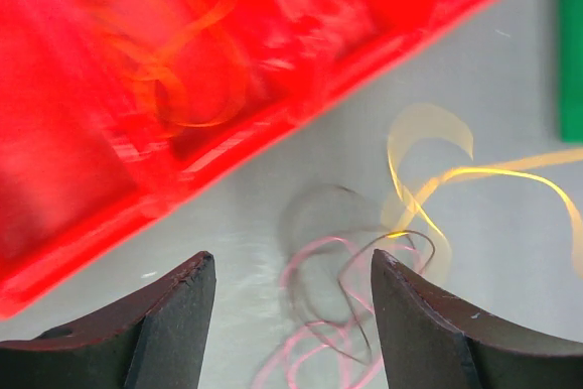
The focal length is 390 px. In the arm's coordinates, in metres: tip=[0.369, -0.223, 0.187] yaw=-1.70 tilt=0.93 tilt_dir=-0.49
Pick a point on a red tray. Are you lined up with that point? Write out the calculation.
Red tray: at (75, 161)
Going straight down, the gripper lands at: (201, 230)
Gap right in the picture ≈ -0.086 m
Gap up in the picture ≈ 0.049 m
Picture right, in the arm's axes = (cos(yaw), sin(yaw)) = (cos(-1.70), sin(-1.70)) = (-0.129, -0.992)
Picture up, in the arm's axes = (-sin(yaw), cos(yaw)) = (0.992, -0.129)
Move = gap right · picture right + gap up · picture up = -0.086 · (-0.129, -0.992) + 0.049 · (0.992, -0.129) = (0.060, 0.079) m
Target = tip + move = (0.369, -0.223) + (0.060, 0.079) = (0.429, -0.144) m
Length of the move = √(0.060² + 0.079²) = 0.099 m
Lined up (within 0.02 m)? 0.099 ≥ 0.02, so no
